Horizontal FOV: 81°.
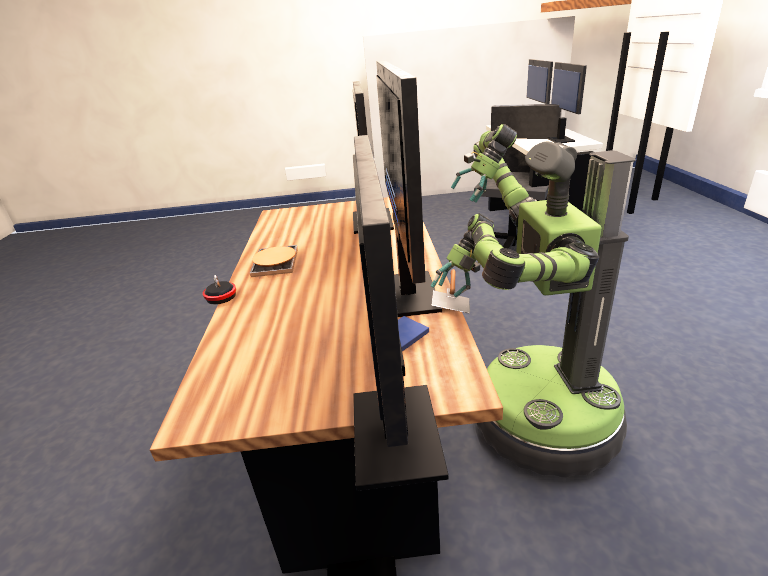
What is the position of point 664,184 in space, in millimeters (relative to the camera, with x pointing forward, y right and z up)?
(4395, 2732, 1008)

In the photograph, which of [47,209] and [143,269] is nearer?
[143,269]

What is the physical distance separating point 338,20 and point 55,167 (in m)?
3.196

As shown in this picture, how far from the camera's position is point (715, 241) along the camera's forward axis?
3.257m

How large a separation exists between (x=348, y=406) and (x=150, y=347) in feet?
6.804

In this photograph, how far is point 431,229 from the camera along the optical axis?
390.1cm

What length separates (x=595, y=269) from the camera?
148.9 cm

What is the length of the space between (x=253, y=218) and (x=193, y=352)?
7.316 feet

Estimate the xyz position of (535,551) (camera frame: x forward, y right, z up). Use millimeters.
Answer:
(1465, 492, -855)

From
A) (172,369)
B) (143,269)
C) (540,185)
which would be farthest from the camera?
(143,269)

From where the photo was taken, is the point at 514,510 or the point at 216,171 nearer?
the point at 514,510

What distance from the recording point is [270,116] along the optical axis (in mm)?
4504

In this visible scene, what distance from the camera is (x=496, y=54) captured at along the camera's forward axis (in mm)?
4119

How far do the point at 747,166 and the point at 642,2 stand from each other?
1579 millimetres

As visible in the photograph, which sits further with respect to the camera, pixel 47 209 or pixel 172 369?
pixel 47 209

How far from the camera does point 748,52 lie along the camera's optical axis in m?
3.572

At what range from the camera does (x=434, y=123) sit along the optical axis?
436.9cm

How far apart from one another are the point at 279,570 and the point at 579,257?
136.0 cm

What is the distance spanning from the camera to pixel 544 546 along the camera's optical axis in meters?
1.476

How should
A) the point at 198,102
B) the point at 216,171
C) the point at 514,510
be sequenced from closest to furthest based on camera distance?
1. the point at 514,510
2. the point at 198,102
3. the point at 216,171

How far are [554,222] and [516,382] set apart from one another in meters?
0.720

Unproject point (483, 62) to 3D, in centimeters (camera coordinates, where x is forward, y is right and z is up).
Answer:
(414.2, 91.3, 207.0)

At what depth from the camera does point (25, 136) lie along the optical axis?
4.420 meters
